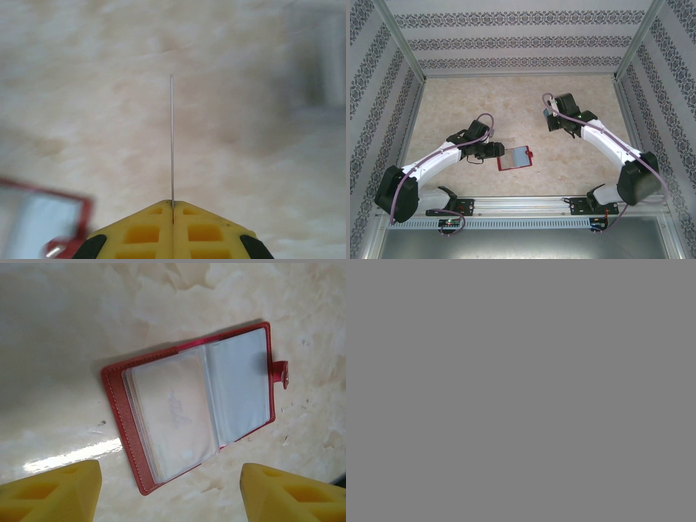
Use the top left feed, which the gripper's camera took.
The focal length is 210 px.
closer to viewer the credit card at (171, 140) vs the surface at (111, 58) ... The credit card at (171, 140)
the surface at (207, 198) distance to camera ... 23.1cm
the surface at (28, 251) distance from viewpoint ... 23.4cm
shallower of the surface at (162, 27) and the surface at (344, 137) ... The surface at (344, 137)
